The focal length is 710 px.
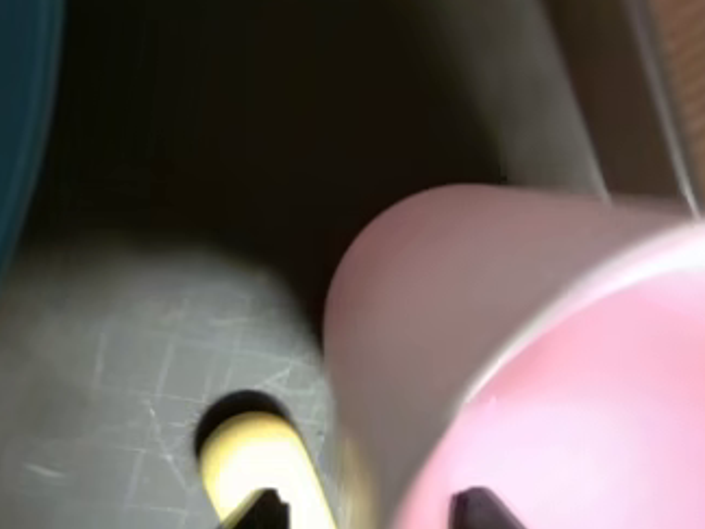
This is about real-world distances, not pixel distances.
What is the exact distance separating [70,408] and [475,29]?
4.43 inches

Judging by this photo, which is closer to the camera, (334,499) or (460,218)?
(460,218)

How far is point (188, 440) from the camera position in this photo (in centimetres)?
14.8

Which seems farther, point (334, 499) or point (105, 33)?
point (334, 499)

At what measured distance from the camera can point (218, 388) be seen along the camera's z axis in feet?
0.49

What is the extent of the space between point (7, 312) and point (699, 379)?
12.4cm

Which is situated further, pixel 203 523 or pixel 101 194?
pixel 203 523

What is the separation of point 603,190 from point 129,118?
10.6 centimetres

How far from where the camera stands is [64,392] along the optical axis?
0.455 feet

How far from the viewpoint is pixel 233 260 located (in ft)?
0.47

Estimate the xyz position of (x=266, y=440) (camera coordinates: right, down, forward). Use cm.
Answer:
(-1.8, 3.7, 14.6)

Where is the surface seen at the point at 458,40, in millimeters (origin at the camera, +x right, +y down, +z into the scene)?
(22, -46, 147)

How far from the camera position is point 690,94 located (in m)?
0.17

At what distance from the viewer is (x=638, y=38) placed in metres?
0.15

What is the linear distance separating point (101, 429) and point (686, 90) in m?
0.15

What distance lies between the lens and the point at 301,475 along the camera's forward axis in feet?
0.49

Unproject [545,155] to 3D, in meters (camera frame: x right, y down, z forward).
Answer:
(0.043, -0.024, 0.159)

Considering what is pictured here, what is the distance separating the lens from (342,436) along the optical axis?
6.11 inches

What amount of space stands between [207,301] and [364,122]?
48 millimetres

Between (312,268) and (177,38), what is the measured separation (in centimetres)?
5.2

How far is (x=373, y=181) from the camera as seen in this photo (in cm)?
14.8
